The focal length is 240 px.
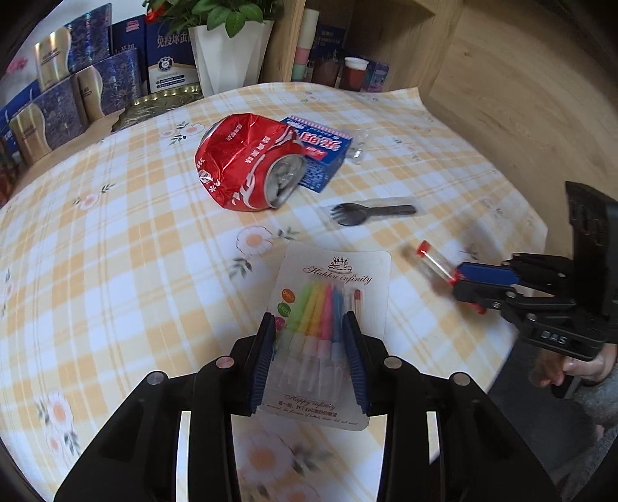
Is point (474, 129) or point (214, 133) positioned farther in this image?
point (474, 129)

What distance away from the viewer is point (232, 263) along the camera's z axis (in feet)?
0.59

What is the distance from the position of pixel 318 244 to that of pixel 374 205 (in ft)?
0.29

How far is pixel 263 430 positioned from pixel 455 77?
0.92 meters

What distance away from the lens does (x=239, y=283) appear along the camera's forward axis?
17.1cm

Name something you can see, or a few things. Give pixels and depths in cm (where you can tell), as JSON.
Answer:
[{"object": "crushed red can", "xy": [247, 162], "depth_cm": 18.4}, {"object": "white plant pot", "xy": [228, 50]}, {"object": "lighter", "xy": [433, 259], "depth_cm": 17.3}, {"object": "checked tablecloth", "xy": [116, 270], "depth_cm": 15.3}, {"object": "blue carton", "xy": [325, 151], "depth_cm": 22.6}, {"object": "wrapped black spork", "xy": [370, 212], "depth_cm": 23.5}]

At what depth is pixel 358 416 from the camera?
4.14 inches

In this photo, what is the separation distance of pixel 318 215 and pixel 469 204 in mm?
258

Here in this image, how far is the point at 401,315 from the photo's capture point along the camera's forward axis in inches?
7.09

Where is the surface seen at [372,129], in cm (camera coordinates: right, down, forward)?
(11.5, -22.4, 36.7)

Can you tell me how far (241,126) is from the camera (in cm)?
19.8

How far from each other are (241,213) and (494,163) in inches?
28.76

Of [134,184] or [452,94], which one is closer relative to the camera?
[134,184]

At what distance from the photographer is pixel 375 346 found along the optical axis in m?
0.09

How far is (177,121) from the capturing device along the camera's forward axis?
29.4 cm

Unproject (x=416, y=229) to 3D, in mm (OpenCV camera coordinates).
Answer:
(120, -29, 240)

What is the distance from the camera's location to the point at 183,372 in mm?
128

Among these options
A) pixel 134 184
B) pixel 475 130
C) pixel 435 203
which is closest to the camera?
pixel 134 184
